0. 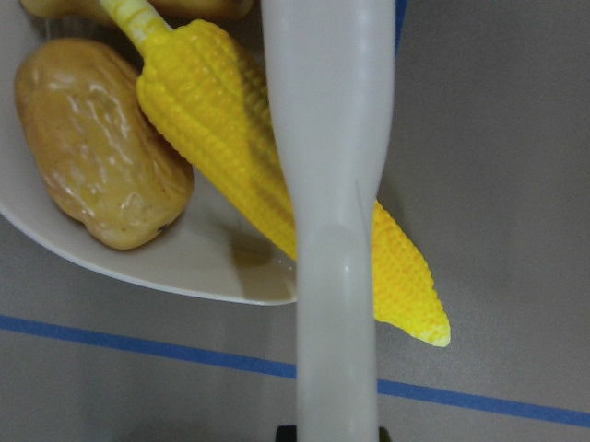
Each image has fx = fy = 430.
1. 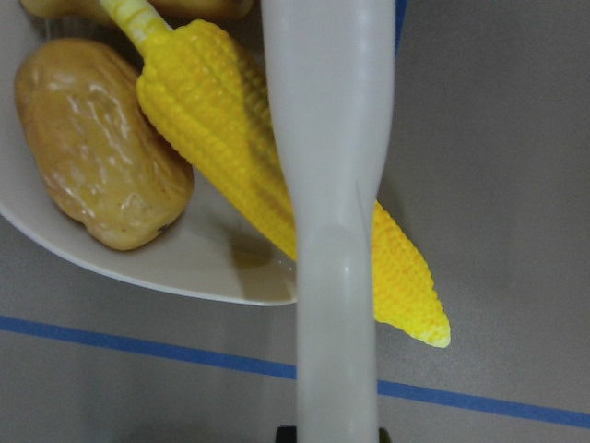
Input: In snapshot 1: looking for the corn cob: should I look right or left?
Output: Left
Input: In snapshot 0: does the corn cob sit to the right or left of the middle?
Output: Left
